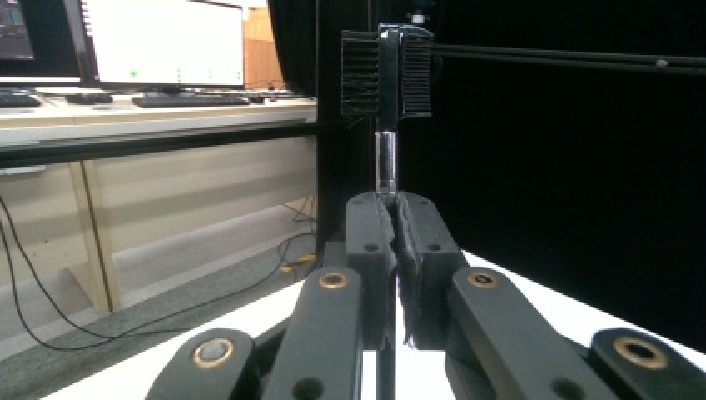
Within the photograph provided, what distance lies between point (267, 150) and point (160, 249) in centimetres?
62.2

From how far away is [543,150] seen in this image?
3.524 feet

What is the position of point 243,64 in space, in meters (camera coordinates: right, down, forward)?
(-0.544, -0.674, 1.787)

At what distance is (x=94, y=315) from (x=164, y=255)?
32.2cm

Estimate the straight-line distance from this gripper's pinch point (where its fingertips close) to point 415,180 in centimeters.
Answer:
130.3

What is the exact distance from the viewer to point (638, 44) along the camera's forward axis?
890 millimetres

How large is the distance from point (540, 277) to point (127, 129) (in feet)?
4.292

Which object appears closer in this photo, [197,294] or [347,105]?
[347,105]

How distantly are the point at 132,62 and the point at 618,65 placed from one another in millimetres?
1652

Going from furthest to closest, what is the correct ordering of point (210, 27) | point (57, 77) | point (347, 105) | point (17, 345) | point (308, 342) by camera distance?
point (210, 27)
point (57, 77)
point (17, 345)
point (347, 105)
point (308, 342)

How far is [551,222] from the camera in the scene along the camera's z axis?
3.599 ft

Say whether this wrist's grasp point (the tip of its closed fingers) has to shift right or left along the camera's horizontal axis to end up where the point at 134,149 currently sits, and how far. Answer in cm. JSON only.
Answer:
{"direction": "left", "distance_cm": 54.0}

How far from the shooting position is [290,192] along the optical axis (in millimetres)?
1873

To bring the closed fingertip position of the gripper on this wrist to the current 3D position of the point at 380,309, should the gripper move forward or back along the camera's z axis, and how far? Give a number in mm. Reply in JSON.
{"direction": "back", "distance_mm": 34}

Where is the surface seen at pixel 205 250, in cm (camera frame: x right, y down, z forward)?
(-69.6, 23.8, 169.6)

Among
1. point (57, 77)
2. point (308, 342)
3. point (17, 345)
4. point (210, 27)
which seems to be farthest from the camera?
point (210, 27)

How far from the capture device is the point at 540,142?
3.534 feet

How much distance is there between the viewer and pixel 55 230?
3.694 feet

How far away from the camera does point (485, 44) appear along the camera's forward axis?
1144mm

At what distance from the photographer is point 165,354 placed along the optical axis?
389mm

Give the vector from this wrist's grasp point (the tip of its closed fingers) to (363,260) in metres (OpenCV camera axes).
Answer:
(-0.007, 0.006, -0.036)

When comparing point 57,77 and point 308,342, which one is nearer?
point 308,342

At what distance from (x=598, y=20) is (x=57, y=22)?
176.1cm

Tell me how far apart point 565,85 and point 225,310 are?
1425 millimetres

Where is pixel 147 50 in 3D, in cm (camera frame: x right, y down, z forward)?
(-83.7, -60.6, 145.6)

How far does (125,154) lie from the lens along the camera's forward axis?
2.809 ft
